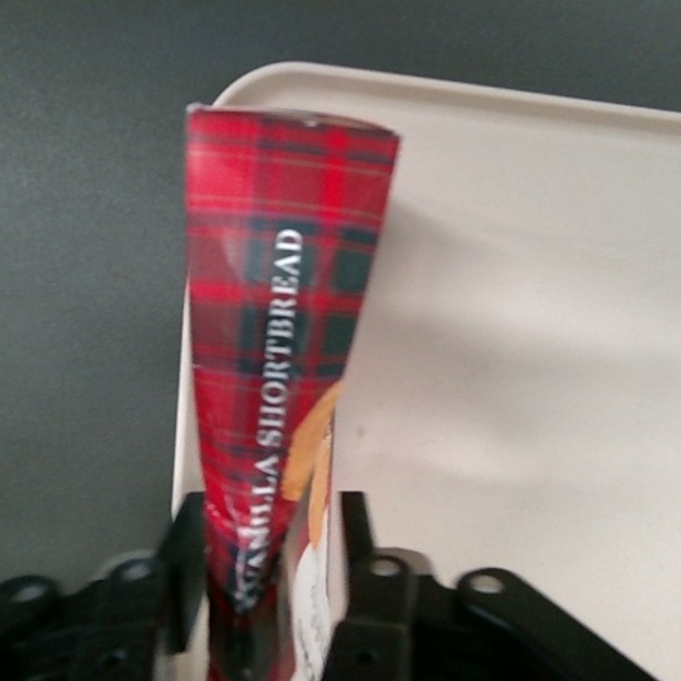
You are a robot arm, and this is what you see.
[request] what correction lines the end effector up with the red cookie box at pixel x=279, y=368? horizontal and vertical
[reply] 0.6cm right, then 5.5cm up
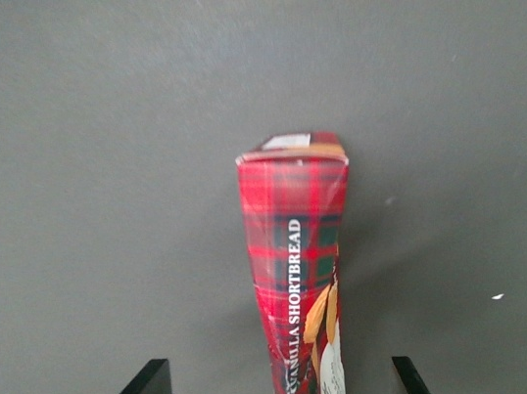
[request] what correction lines the end effector up with the red plaid carton at pixel x=298, y=293? horizontal and vertical
[reply] 0.9cm right, then 3.0cm up
